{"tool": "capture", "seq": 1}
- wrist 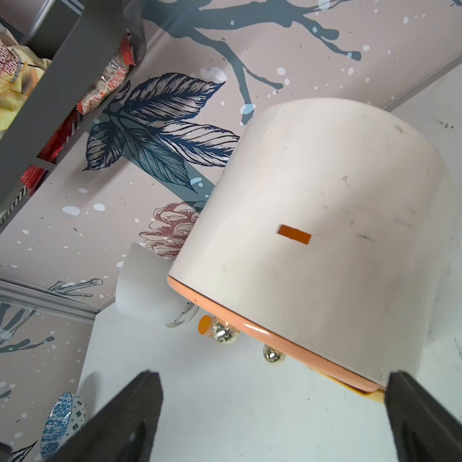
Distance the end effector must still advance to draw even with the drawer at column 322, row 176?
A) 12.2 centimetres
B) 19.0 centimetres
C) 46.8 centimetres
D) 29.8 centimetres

A)

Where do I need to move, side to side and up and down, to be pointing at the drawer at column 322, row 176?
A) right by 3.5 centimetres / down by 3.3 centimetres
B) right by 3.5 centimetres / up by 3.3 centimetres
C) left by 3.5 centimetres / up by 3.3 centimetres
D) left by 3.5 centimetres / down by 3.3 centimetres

B)

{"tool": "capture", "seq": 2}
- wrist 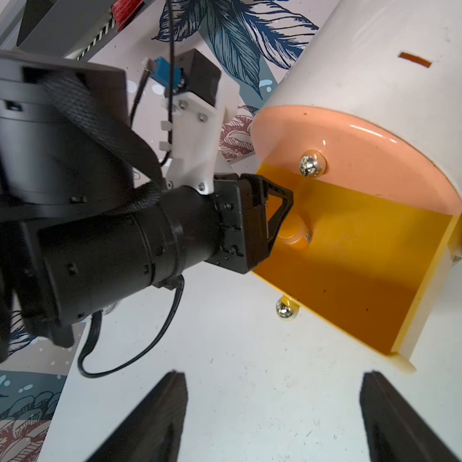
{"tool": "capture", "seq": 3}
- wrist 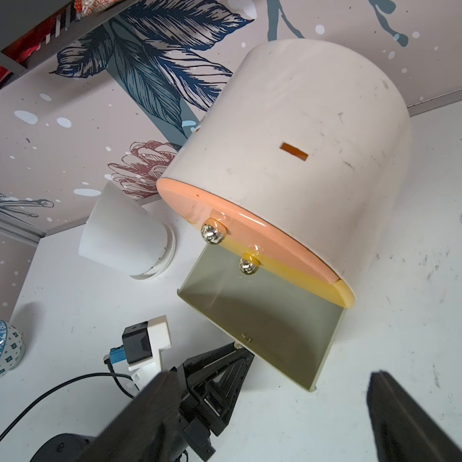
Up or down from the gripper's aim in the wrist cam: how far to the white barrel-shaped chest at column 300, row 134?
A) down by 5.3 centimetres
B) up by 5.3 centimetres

B)

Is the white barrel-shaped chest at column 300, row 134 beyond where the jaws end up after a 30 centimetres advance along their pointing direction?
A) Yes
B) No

B)

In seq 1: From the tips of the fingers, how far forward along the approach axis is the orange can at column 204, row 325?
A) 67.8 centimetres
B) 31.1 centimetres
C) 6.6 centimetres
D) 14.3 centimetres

B)

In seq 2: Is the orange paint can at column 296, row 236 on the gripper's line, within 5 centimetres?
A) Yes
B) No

B)

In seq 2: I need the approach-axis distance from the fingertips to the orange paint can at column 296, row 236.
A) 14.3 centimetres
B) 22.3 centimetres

B)

